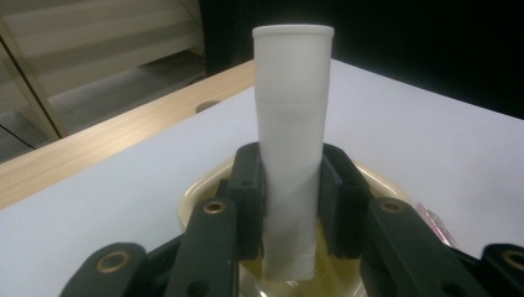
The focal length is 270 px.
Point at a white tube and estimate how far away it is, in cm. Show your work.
Position in the image: (292, 172)
Endpoints: (293, 25), (293, 279)
Size in the image = 279 - 25 = 254 px
Physical size ~ 8.9 cm
Distance from the camera = focal length * physical size / size in the image = 270 * 8.9 / 254 = 9.5 cm
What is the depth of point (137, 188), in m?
0.25
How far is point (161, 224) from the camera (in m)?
0.22
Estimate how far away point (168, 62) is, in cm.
202.2
